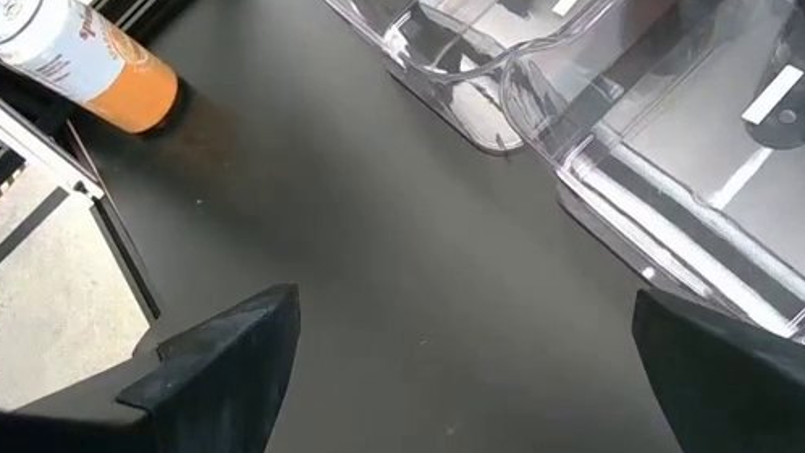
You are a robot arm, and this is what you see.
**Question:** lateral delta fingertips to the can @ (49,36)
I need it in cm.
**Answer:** left by 25.7

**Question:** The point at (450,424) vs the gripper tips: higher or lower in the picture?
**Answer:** lower

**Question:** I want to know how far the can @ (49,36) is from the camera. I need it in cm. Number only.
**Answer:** 34.3

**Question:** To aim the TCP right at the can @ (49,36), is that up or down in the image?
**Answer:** up

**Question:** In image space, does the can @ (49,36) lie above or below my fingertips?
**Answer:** above

